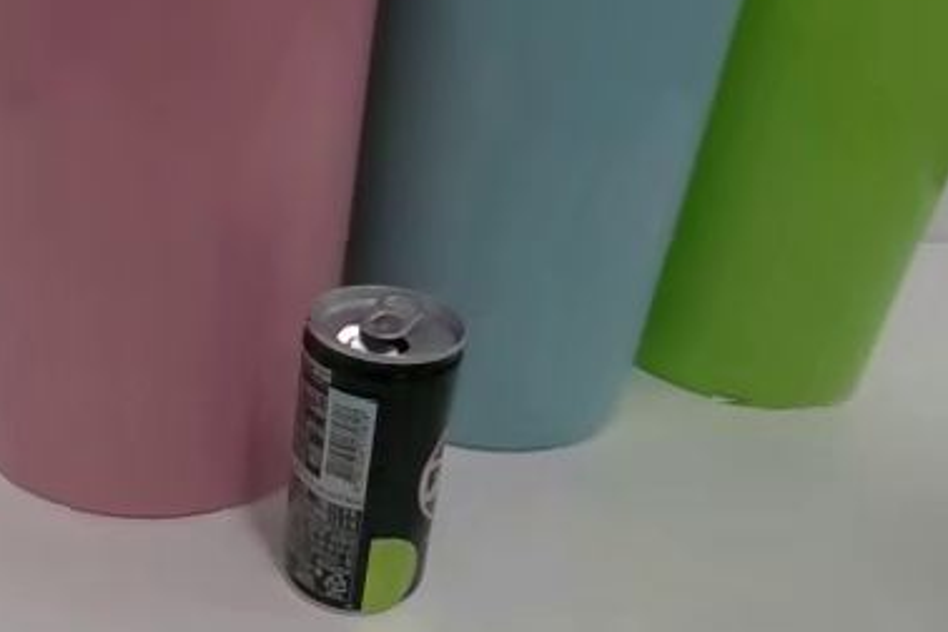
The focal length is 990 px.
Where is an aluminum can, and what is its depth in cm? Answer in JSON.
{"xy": [374, 452], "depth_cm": 31.2}
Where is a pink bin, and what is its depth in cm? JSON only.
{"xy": [146, 164], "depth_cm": 31.1}
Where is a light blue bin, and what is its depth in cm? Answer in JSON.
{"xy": [525, 154], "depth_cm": 37.9}
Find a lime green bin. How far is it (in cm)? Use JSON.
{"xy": [823, 164], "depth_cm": 44.8}
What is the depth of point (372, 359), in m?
0.297
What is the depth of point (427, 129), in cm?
38.9
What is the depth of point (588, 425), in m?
0.462
